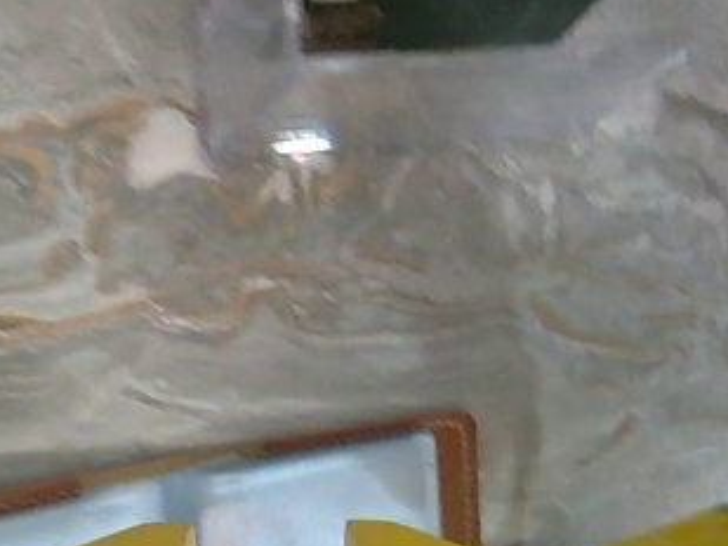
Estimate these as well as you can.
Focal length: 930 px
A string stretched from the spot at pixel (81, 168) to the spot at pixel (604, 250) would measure 14.6 centimeters.
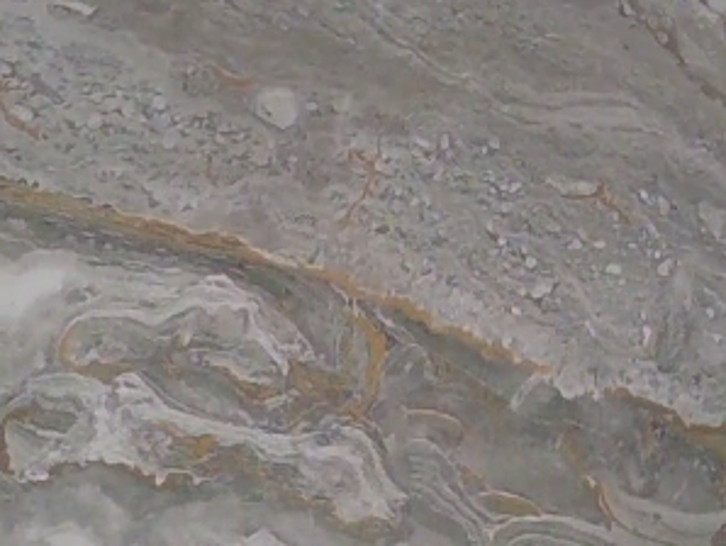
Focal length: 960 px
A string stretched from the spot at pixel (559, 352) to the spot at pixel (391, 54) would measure 8.8 centimeters.
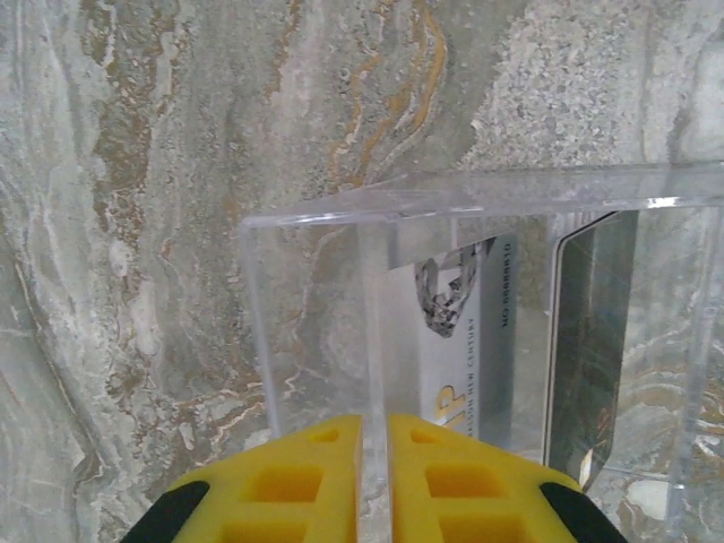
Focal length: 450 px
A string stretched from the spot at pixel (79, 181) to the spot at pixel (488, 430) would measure 19.2 centimeters.
